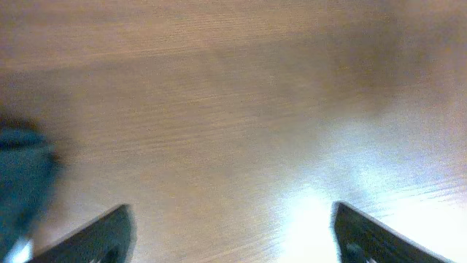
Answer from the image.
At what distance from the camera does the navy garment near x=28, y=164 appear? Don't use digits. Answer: twenty-three centimetres
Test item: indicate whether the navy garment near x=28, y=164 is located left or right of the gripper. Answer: left
